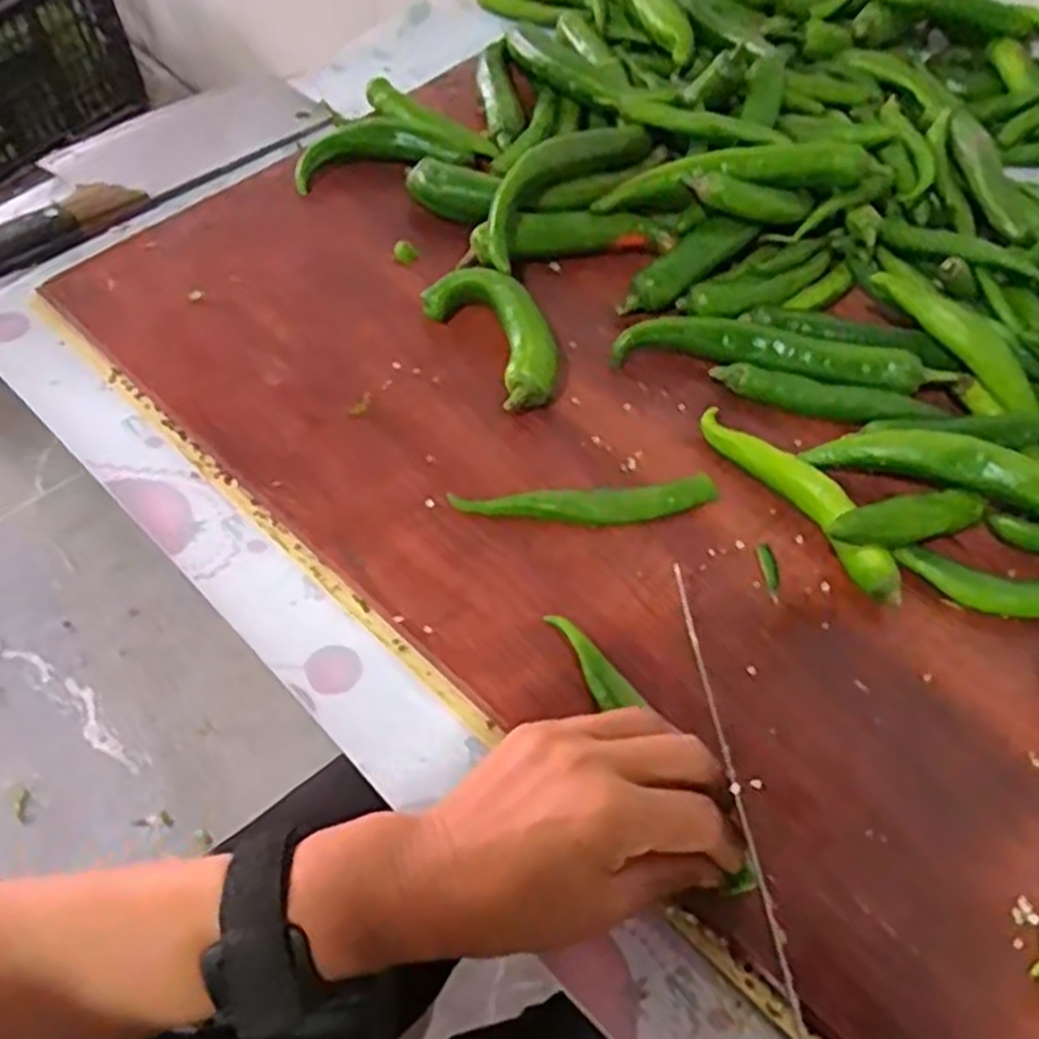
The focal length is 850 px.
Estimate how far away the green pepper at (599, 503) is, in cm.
43.0
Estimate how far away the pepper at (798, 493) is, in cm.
43.9
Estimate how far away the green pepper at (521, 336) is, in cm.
47.9
